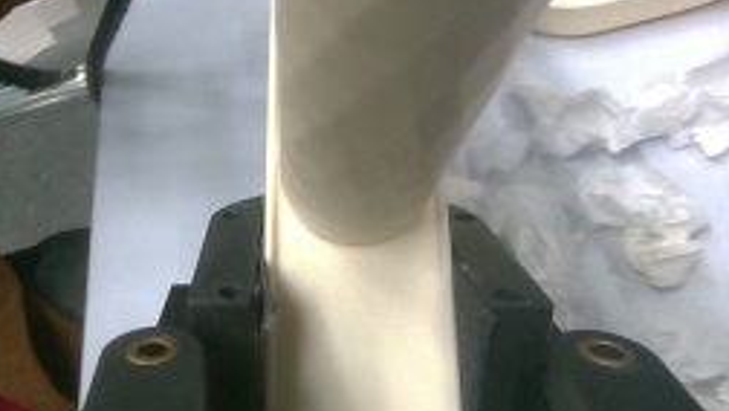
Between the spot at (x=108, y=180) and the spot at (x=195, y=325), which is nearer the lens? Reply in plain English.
The spot at (x=195, y=325) is in front.
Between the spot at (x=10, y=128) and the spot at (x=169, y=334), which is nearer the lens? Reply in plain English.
The spot at (x=169, y=334) is in front.
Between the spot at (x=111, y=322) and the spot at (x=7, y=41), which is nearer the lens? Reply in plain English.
The spot at (x=111, y=322) is in front.
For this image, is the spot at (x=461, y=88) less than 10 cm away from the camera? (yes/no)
yes
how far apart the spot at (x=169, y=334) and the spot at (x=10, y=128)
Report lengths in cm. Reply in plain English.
About 144.5 cm.
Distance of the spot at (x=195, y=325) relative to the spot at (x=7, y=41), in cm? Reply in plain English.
I'd say 149.2 cm.
